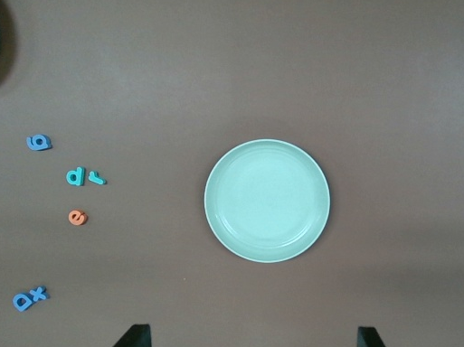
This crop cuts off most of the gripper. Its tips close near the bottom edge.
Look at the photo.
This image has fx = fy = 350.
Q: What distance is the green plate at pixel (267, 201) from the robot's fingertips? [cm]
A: 41.5
